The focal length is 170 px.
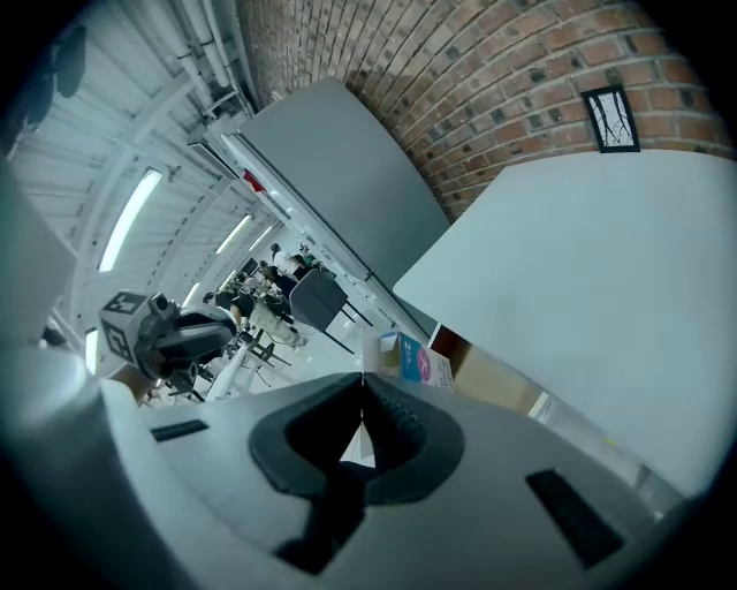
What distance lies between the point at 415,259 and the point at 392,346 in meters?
0.74

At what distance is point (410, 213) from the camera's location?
752 mm

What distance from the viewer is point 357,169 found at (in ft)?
2.08

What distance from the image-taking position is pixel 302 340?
98.64 inches

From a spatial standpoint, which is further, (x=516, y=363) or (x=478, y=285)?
(x=478, y=285)

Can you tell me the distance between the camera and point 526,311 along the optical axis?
0.16m

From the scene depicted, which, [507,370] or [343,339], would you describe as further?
[343,339]

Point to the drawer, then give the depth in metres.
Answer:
(495, 375), 0.336 metres

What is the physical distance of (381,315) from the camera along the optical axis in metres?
1.59

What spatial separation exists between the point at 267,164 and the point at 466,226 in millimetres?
708

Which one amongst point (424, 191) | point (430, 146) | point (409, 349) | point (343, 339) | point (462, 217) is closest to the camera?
point (409, 349)

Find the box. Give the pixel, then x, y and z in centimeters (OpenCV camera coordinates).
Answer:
(413, 361), at (3.9, 5.9, 13.6)

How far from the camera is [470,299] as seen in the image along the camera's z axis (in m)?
0.24

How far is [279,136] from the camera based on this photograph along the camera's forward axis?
0.50 m

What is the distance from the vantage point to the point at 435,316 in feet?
0.88

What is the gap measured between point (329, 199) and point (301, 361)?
2220mm

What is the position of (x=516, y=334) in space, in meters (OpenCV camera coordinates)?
(0.168, 0.051, 0.157)

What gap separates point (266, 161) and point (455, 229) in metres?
0.70

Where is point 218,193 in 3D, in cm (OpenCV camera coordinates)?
(-247.1, -160.8, 215.4)
